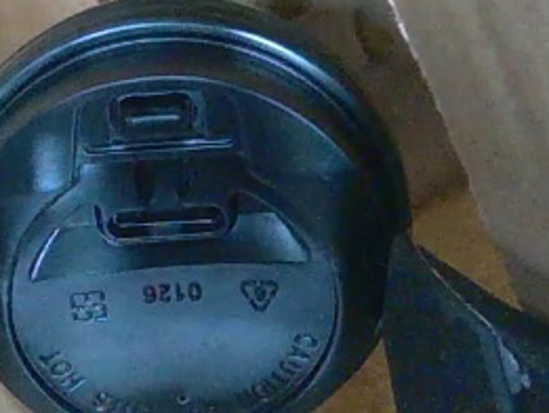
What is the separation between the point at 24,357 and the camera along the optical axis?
143mm

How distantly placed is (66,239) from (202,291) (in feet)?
0.081

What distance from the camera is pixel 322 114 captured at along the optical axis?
13.5 centimetres

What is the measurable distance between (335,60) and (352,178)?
0.021 metres

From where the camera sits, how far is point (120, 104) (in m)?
0.128

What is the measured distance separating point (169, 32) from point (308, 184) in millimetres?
33

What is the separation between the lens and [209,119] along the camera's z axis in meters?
0.131

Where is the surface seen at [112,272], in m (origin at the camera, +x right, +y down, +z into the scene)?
(-0.028, 0.011, 0.140)

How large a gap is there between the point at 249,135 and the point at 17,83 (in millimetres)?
39

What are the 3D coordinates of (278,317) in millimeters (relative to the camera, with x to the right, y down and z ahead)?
(0, 19, 144)

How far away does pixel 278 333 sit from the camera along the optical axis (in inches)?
5.70

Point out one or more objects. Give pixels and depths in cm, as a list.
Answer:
- flat round black plastic lid (173, 291): 14.1 cm

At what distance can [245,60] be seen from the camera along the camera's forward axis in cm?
13.4

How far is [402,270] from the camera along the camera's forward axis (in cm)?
13.4

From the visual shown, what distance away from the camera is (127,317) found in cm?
10.4
